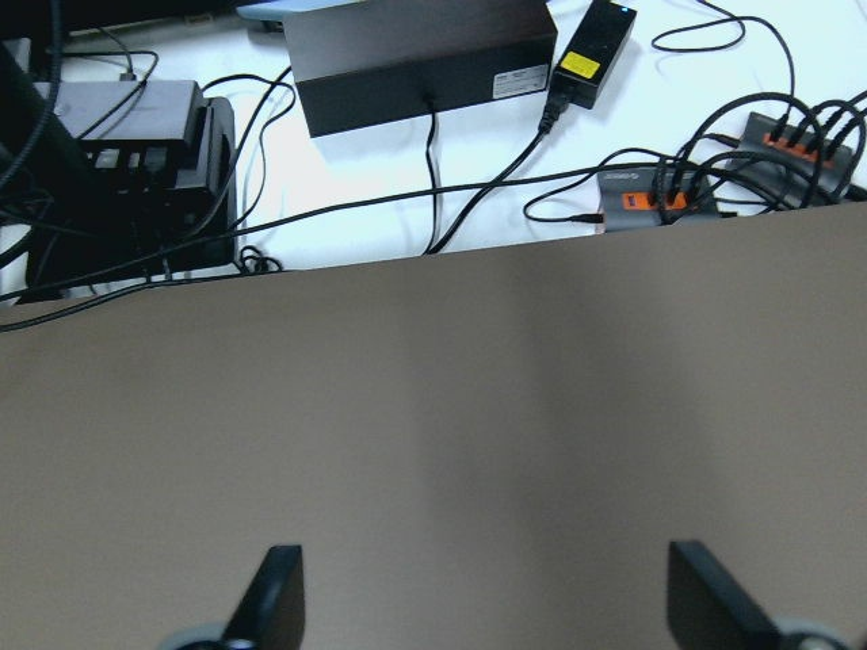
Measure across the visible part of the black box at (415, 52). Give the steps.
Physical size: about 21.2 cm
Endpoints: (294, 77), (554, 25)
Apparent size = sqrt((554 - 294)^2 + (77 - 25)^2) = 265 px
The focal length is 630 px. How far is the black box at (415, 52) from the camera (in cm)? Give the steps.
Distance from the camera = focal length * physical size / apparent size = 630 * 21.2 / 265 = 50.4 cm
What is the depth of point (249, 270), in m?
0.480
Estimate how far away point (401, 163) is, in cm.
52.4
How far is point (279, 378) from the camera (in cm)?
38.2
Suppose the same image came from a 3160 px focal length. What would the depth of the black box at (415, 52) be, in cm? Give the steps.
Distance from the camera = focal length * physical size / apparent size = 3160 * 21.2 / 265 = 252.8 cm
